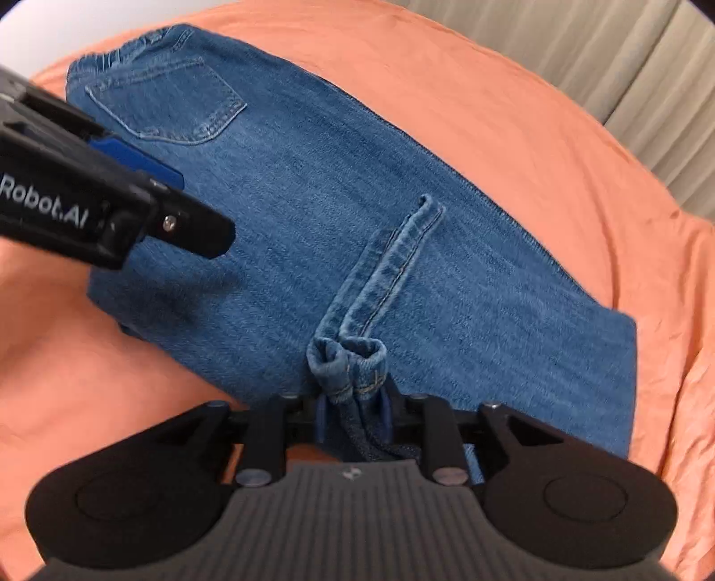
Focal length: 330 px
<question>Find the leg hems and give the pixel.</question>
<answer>column 384, row 277</answer>
